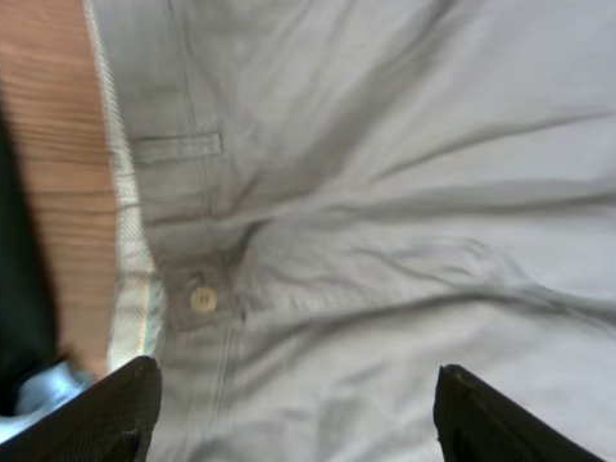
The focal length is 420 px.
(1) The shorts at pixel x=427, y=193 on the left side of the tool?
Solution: no
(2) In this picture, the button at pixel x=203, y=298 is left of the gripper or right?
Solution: left
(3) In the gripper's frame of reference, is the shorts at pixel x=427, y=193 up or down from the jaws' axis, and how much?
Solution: 0.020 metres down
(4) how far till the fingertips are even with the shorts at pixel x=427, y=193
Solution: 0.174 metres
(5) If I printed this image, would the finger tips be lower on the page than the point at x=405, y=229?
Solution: yes
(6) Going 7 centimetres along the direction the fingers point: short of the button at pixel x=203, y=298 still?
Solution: yes
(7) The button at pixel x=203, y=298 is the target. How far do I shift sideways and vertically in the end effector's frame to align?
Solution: 0.060 metres left, 0.080 metres down
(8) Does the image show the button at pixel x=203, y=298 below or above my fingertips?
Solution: above
